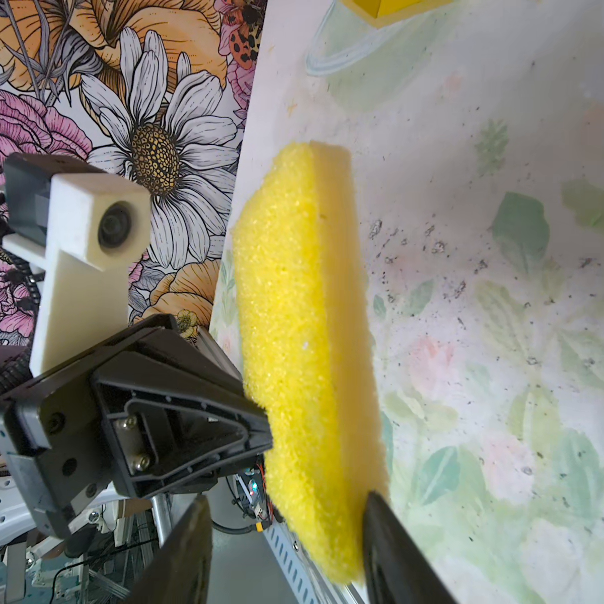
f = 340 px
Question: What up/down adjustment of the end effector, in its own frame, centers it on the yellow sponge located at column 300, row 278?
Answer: Up by 5.2 centimetres.

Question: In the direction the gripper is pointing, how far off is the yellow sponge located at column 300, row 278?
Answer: Around 3.4 centimetres.

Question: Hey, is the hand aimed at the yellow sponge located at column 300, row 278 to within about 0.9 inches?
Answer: No.

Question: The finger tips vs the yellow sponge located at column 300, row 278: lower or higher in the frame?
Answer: Lower.

